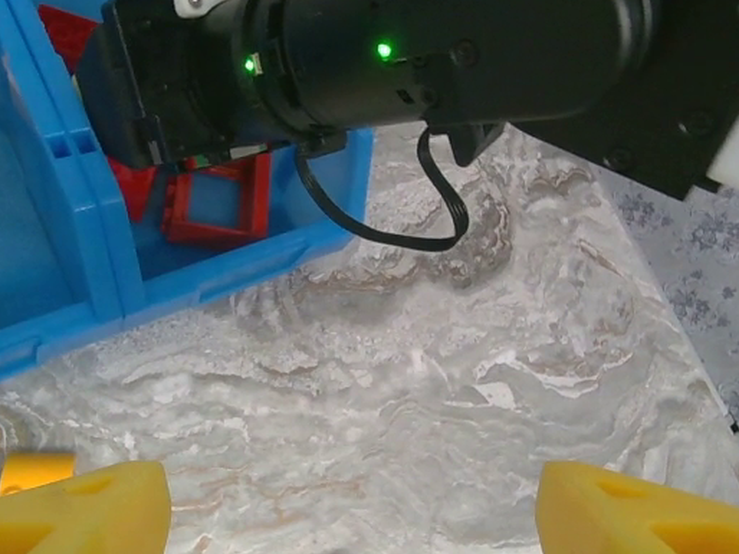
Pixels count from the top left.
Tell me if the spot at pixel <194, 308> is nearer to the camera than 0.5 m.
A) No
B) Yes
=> B)
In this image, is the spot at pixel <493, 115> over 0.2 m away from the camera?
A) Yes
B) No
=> B)
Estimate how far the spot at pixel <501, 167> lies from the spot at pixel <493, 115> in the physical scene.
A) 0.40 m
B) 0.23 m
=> A)
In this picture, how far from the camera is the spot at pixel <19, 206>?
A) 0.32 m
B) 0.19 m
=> A)
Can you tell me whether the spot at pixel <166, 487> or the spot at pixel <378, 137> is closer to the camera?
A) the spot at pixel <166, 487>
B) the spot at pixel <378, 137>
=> A)
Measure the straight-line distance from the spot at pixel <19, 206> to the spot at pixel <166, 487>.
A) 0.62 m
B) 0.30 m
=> B)
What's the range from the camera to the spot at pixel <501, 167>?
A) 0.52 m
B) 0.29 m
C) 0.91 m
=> A)
